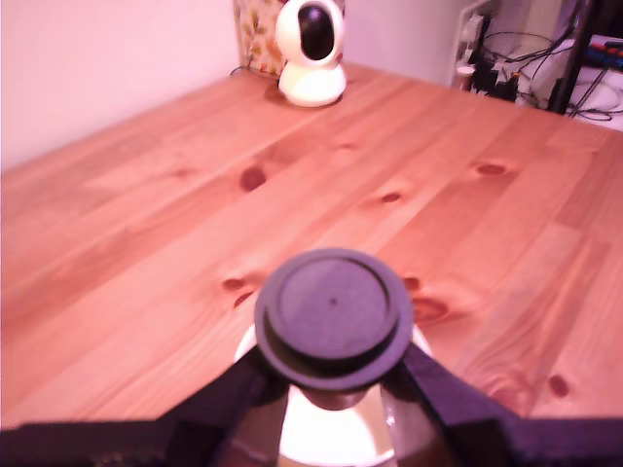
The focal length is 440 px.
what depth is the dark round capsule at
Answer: About 9.3 centimeters.
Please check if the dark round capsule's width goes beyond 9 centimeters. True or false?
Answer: False.
